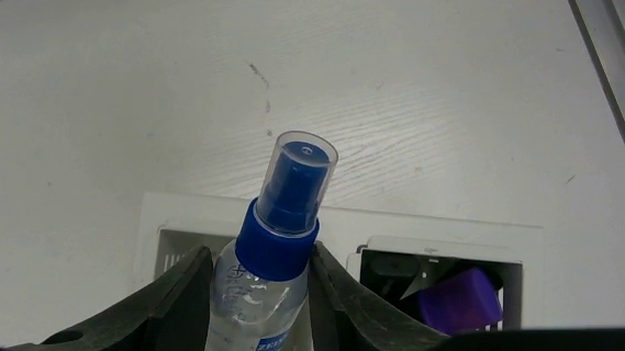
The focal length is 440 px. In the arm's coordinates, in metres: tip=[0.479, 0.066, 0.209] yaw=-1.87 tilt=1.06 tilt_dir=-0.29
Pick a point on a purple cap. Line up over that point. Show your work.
Purple cap: pixel (462, 304)
Going straight down, the gripper lands at: (260, 254)
Error right in the image ≈ 0.090 m
Error up in the image ≈ -0.020 m
Image right, in the arm's axes = (cos(yaw), sin(yaw)) = (cos(-1.87), sin(-1.87)) = (-0.295, -0.956)
Image up, in the arm's axes = (-sin(yaw), cos(yaw)) = (0.956, -0.295)
Move = error right × image right + error up × image up = 0.090 × (-0.295, -0.956) + (-0.020) × (0.956, -0.295) = (-0.046, -0.080) m
New position = tip + move = (0.479, 0.066) + (-0.046, -0.080) = (0.433, -0.014) m
Distance to move = √((-0.046)² + (-0.080)²) = 0.092 m
Already lined up (within 0.02 m)? 0.092 ≥ 0.02, so no
